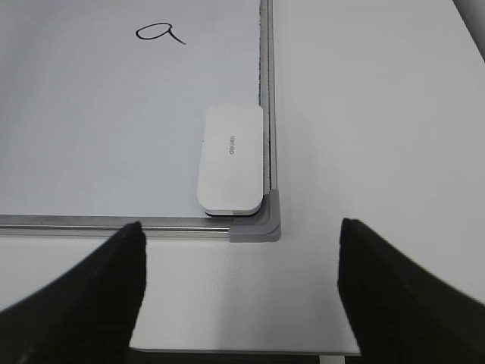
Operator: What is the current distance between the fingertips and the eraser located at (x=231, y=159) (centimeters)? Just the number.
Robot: 23.4
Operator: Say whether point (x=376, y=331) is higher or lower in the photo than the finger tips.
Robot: lower
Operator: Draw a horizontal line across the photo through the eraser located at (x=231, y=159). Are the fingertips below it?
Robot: yes
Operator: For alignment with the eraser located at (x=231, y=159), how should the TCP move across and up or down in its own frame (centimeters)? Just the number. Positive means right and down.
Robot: (-0.5, 6.5)
